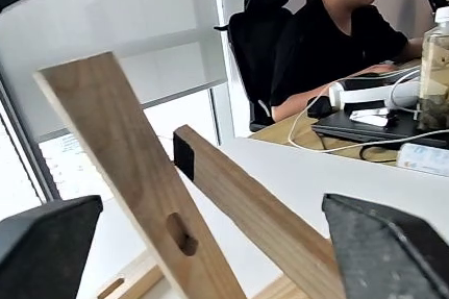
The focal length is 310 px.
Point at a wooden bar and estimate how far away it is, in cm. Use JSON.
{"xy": [109, 106], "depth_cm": 13.5}
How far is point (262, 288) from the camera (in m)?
0.31
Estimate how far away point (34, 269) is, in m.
0.07
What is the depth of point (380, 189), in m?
0.43
